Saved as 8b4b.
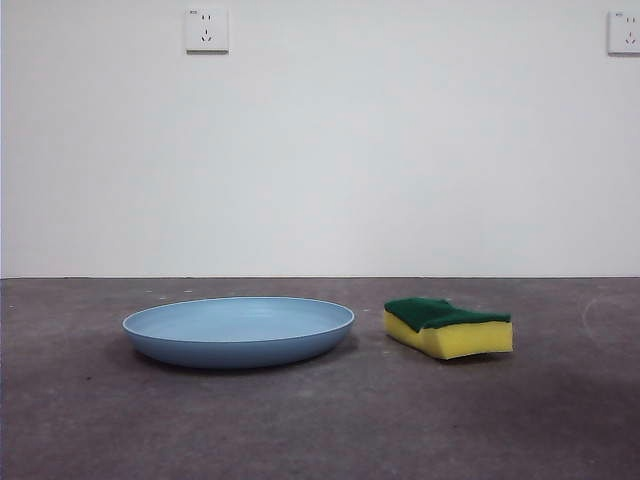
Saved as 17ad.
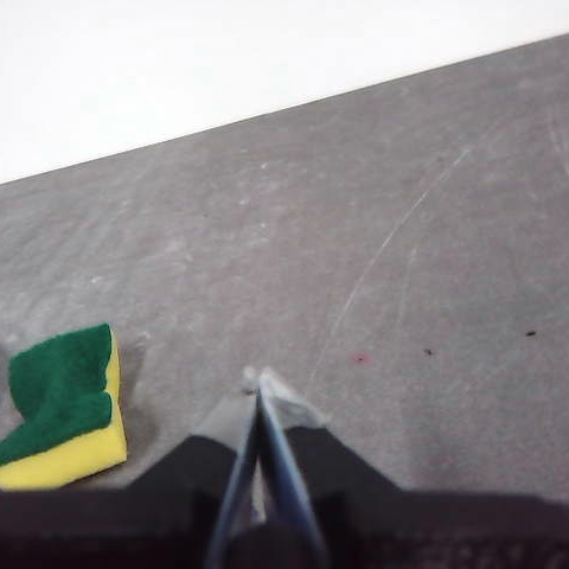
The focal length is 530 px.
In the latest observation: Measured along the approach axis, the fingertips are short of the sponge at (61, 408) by 13.1 cm.
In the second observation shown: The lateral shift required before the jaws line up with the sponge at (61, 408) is 10.7 cm left.
